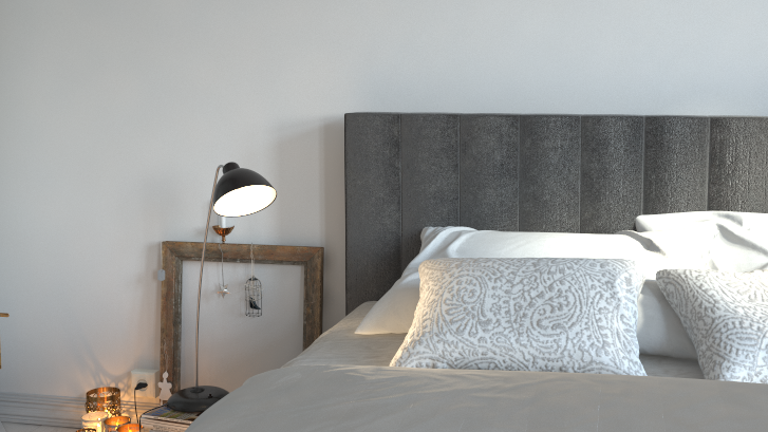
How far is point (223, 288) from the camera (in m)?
2.898
